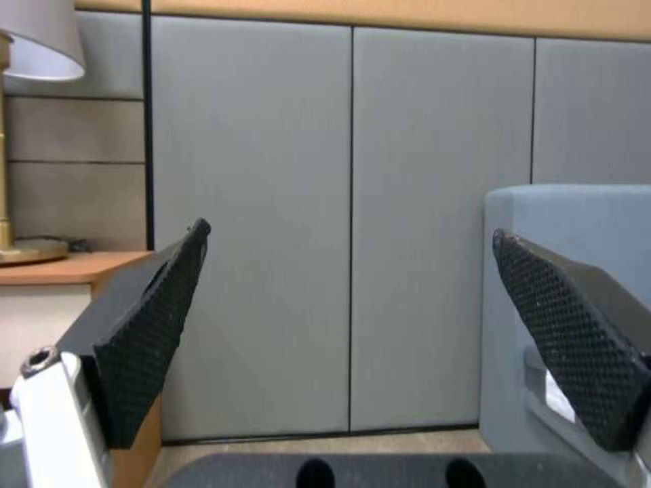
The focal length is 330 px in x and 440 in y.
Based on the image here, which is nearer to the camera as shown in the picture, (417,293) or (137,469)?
(137,469)

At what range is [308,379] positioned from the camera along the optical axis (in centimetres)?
91.6

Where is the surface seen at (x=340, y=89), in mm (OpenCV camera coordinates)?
(36, -308, 911)

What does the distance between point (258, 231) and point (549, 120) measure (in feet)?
2.851

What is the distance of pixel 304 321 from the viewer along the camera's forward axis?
0.913 meters

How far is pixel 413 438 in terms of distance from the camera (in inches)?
35.61

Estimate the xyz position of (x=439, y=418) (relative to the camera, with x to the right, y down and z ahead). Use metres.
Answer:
(0.321, 0.386, 0.944)

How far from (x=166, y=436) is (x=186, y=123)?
0.641 m

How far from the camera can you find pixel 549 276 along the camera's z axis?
92 millimetres

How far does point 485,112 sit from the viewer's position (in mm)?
940

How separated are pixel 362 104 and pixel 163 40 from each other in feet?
1.793

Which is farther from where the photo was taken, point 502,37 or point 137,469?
point 502,37

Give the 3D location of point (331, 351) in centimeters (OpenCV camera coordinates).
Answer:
(1.2, 23.3, 91.9)

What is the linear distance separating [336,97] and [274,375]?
0.599 m

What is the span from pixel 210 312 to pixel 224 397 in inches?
7.10

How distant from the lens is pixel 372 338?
92.7cm

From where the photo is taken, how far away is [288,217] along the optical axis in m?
0.906

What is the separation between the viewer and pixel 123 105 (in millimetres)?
866

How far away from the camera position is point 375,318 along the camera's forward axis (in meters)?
0.927

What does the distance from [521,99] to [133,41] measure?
1072mm
